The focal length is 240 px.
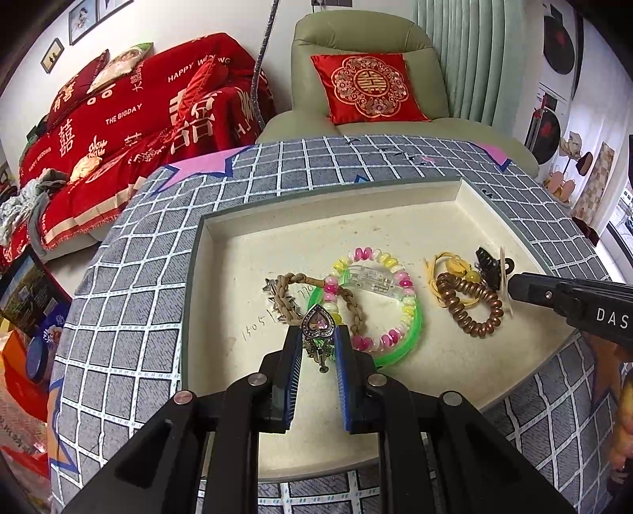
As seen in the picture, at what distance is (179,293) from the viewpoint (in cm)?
19.0

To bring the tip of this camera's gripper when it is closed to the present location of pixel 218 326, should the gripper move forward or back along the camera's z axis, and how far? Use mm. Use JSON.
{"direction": "forward", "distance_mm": 34}

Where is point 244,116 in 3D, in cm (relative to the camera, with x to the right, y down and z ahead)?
(-24.8, -50.9, 66.4)

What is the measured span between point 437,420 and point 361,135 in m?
0.450

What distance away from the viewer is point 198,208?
0.272 meters

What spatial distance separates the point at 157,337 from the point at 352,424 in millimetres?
174

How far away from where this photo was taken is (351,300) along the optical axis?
165mm

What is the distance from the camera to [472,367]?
13.5cm

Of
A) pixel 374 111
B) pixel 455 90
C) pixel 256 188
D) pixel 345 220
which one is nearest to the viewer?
pixel 345 220

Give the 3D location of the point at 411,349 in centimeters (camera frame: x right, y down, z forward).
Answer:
(6.1, 5.2, 14.8)

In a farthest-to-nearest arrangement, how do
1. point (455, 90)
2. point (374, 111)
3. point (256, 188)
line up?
point (455, 90) → point (374, 111) → point (256, 188)

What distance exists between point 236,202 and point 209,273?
0.117 m

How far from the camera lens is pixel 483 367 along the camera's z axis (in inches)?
5.26

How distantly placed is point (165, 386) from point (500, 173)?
54.5cm

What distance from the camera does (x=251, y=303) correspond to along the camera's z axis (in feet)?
0.582

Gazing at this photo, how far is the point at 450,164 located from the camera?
327 mm

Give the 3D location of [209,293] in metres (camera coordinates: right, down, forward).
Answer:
(-0.086, 0.018, 0.179)

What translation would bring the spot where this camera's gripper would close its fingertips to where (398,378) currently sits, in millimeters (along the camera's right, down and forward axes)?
(50, 33, 6)

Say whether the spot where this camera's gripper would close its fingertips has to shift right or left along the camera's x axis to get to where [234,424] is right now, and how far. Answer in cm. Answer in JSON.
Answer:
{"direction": "left", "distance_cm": 2.3}

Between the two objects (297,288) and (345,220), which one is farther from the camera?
(345,220)

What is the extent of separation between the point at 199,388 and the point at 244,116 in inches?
32.16

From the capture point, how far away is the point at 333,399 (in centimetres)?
13.2

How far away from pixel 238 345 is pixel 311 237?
0.377ft

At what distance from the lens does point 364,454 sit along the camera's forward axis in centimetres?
10.9

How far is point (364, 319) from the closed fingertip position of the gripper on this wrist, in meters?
0.046

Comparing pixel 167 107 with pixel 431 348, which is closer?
pixel 431 348

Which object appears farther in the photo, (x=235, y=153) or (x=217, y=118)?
(x=217, y=118)
